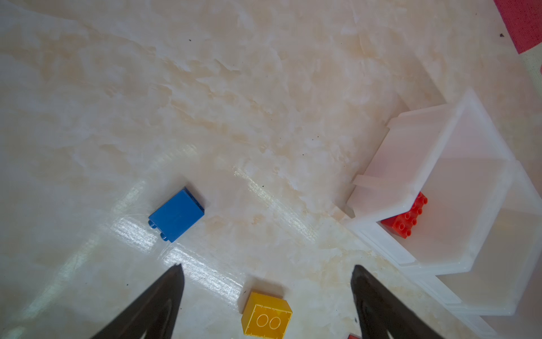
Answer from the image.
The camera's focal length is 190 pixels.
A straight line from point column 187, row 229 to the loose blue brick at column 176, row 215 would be 1.7 cm long.
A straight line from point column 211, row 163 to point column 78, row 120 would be 11.7 cm long.
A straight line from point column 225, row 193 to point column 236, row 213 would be 2.5 cm long.
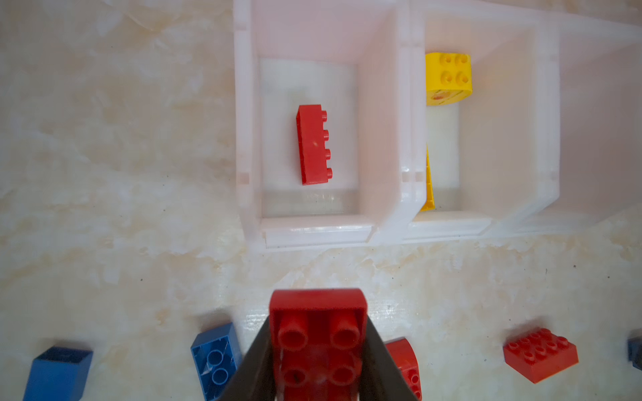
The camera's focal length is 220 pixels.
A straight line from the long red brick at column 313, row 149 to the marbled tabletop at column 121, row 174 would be 17.1 cm long.
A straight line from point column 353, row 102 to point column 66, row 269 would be 29.6 cm long.
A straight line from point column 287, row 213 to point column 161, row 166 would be 12.0 cm long.
